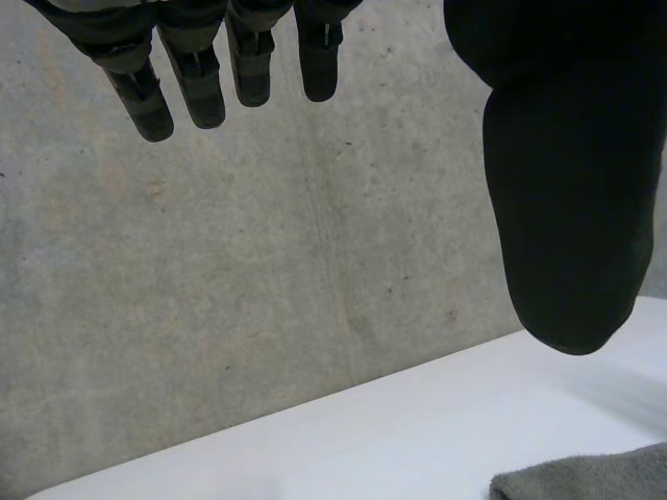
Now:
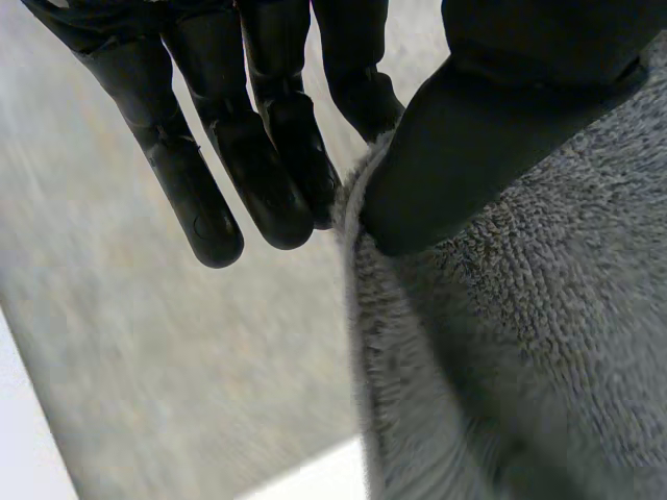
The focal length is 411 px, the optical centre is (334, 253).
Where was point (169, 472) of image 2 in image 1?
[75, 423]
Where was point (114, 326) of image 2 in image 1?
[37, 275]
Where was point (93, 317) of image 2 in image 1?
[15, 262]
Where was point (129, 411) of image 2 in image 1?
[42, 362]
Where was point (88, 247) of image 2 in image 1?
[18, 188]
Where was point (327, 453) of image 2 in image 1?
[234, 428]
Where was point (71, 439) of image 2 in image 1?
out of view
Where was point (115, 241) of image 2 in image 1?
[50, 187]
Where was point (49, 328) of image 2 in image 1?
out of view
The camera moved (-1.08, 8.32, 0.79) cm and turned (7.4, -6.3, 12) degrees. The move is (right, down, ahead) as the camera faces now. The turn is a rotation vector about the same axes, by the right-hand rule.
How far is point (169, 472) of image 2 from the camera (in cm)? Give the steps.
In image 1: (75, 423)
Lens distortion: small
With the camera's turn undone = (75, 423) rotated by (-7.4, 6.3, -12) degrees = (164, 524)
Shift in y = 524 - 472 = 52 px
Pixels from centre = 524 - 253 = 271 px
Depth = (focal length · move down - pixels from centre · move ahead) / shift = (411 · 8.32 - 271 · 0.79) / 52 = (3419.52 - 214.09) / 52 = 3205.43 / 52 = 61.6 cm
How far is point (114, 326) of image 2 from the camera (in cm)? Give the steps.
In image 1: (37, 275)
Lens distortion: small
With the camera's turn undone = (37, 275) rotated by (-7.4, 6.3, -12) degrees = (110, 380)
Shift in y = 380 - 326 = 54 px
Pixels from centre = 380 - 253 = 127 px
Depth = (focal length · move down - pixels from centre · move ahead) / shift = (411 · 8.32 - 127 · 0.79) / 54 = (3419.52 - 100.33) / 54 = 3319.19 / 54 = 61.5 cm
